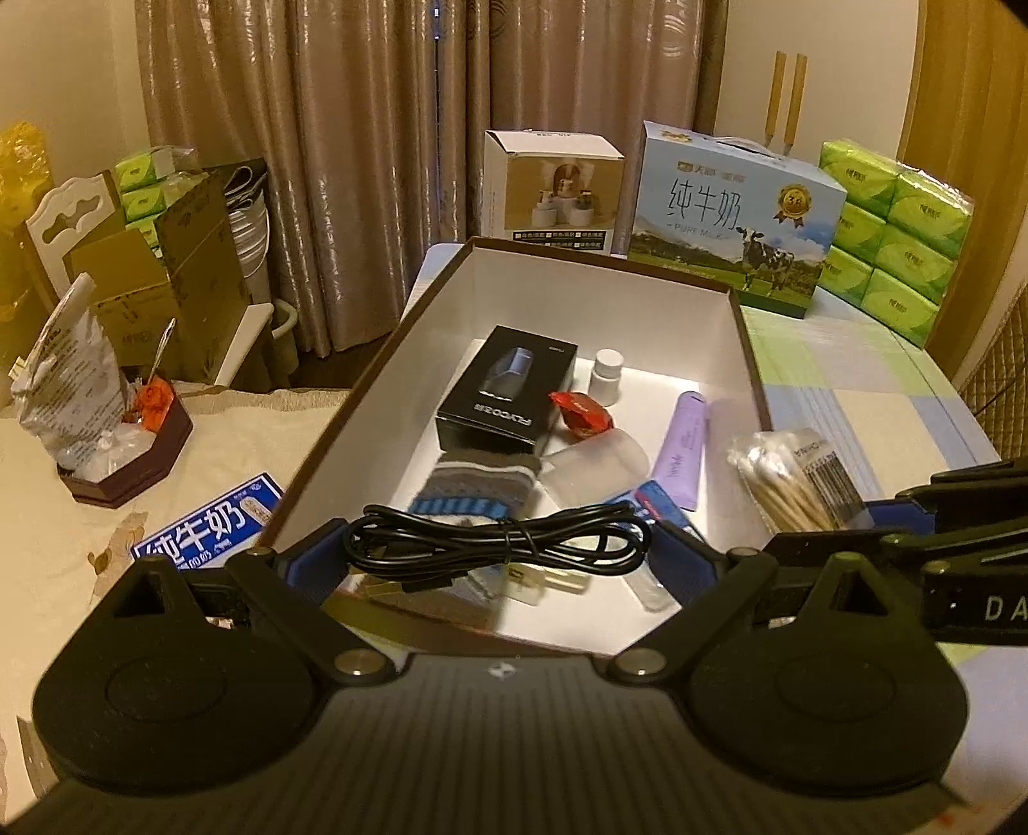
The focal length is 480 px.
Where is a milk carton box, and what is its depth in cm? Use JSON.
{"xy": [739, 218], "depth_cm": 49.9}
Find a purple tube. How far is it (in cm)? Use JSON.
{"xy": [682, 449], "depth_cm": 36.3}
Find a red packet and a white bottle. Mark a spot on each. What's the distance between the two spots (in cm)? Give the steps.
Red packet: at (582, 410), depth ~ 35.4 cm
White bottle: at (608, 375), depth ~ 40.0 cm
Difference in the image plane ~ 4.2 cm
Depth difference = 40.0 - 35.4 = 4.6 cm
Straight-line distance = sqrt(difference in the image plane**2 + depth difference**2) = sqrt(4.2**2 + 4.6**2) = 6.2 cm
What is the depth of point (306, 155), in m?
1.208
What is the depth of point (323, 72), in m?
1.039
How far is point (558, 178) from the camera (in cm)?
44.9
